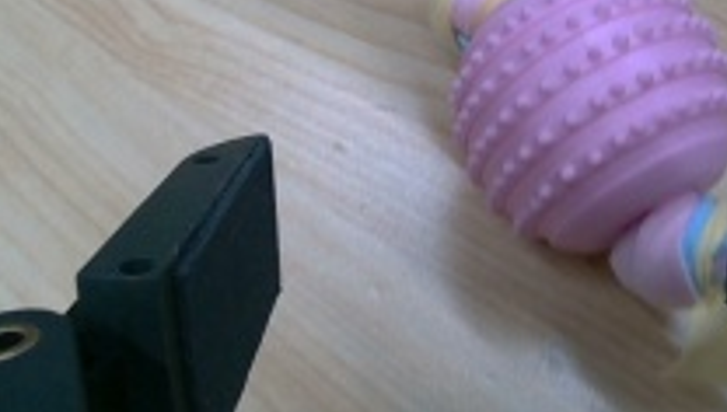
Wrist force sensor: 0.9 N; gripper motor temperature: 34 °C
Depth of the pink knobbly ball toy at (x=599, y=103) from the viewer, in mm? Tell me briefly.
I'd estimate 125 mm.
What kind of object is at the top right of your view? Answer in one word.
Toy
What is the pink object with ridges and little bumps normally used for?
Playing with, likely by a pet
Which object has the greater depth, the surface at (x=176, y=1) or the surface at (x=40, y=225)? Tell me briefly.
the surface at (x=176, y=1)
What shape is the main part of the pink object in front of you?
The main part of the pink object is round, like a ball.
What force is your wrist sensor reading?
My wrist force sensor is reading 0.9 N.
